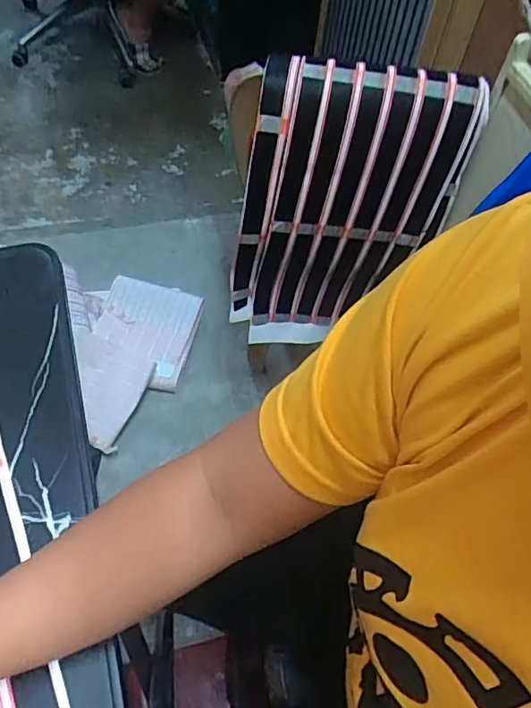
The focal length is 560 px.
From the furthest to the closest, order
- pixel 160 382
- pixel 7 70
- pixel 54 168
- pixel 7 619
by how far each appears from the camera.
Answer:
pixel 7 70, pixel 54 168, pixel 160 382, pixel 7 619

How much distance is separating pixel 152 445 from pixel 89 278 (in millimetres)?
461

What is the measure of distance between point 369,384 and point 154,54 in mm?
2193

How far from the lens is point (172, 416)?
4.085ft

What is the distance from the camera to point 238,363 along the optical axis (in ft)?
4.33

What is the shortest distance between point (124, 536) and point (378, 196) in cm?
55.1

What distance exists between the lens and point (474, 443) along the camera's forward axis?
252 mm

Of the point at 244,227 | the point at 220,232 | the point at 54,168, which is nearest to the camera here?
the point at 244,227

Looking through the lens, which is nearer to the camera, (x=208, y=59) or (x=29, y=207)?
(x=29, y=207)

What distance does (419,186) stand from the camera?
0.73 metres

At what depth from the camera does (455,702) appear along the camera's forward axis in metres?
0.28

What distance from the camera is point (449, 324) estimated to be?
257mm

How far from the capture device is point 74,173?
1.70 metres

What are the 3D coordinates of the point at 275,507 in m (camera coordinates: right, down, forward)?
(0.007, 0.102, 0.369)

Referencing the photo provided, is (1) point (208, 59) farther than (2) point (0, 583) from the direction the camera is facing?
Yes

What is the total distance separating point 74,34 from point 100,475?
5.738 ft

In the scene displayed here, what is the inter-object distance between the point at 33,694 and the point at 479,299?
0.37 metres

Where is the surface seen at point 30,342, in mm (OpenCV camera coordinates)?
(-219, -10, 521)

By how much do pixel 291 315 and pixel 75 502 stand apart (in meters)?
0.54

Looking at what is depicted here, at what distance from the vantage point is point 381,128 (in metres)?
0.68

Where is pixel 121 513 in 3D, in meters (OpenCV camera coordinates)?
(-0.097, 0.107, 0.373)

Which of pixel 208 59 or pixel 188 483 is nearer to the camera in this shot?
pixel 188 483

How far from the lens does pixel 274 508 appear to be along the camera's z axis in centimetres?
36.9
